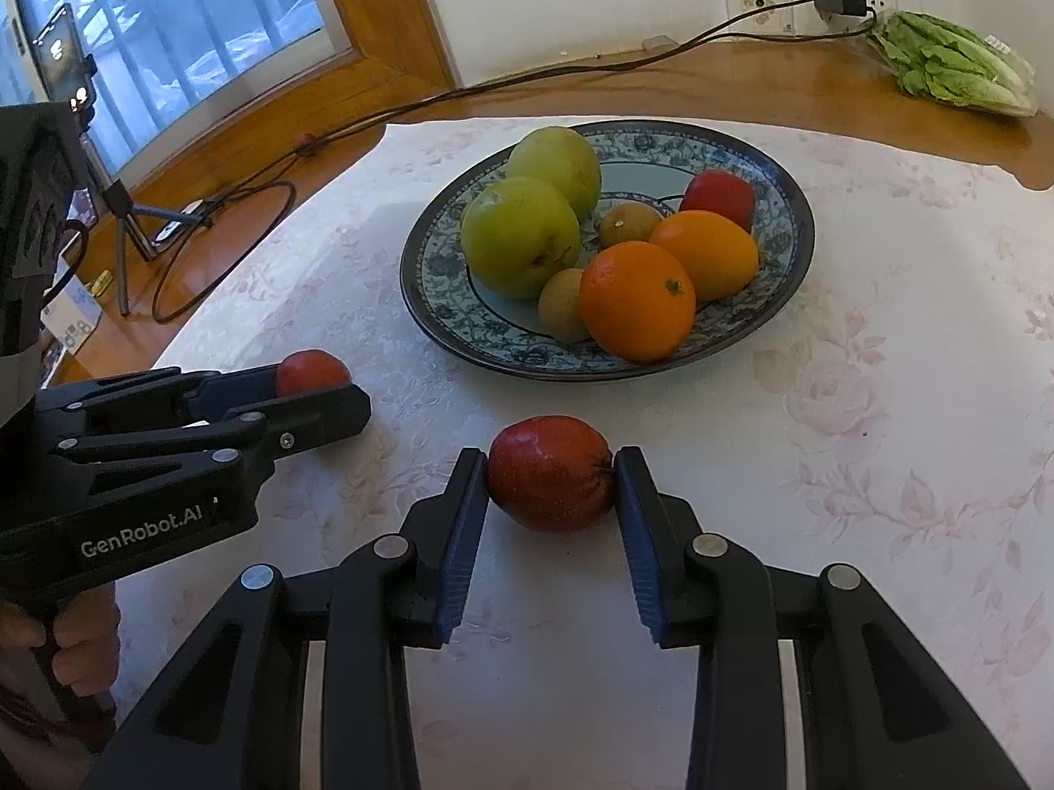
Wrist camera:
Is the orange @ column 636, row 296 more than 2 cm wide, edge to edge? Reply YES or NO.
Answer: YES
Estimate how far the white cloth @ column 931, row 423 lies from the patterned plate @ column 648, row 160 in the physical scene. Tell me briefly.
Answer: Around 18.5 cm.
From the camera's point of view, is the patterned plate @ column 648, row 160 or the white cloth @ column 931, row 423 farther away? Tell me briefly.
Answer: The patterned plate.
